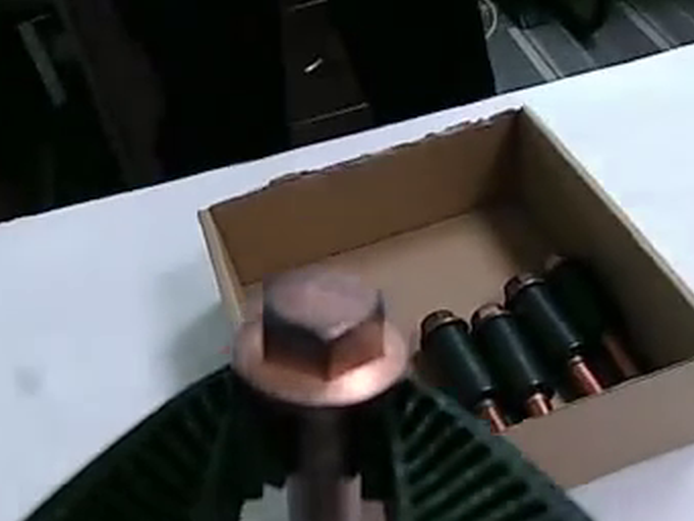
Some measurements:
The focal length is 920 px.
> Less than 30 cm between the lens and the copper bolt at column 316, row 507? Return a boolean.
True
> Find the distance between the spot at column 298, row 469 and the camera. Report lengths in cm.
Roughly 12.3 cm.
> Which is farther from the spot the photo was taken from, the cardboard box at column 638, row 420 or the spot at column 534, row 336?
The spot at column 534, row 336.
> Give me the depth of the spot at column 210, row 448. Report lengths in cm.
Roughly 10.9 cm.
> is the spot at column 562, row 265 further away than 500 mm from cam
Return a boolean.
False
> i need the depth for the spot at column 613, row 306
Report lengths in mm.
Roughly 372 mm.
